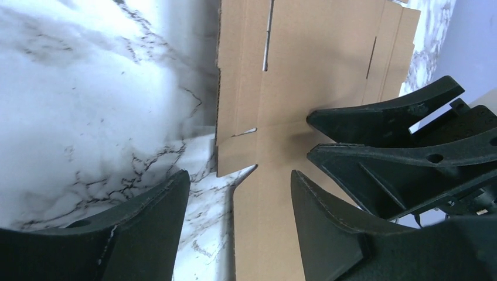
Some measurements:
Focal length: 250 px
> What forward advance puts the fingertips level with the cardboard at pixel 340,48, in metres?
0.149m
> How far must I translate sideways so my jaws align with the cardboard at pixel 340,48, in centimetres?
9.7cm right
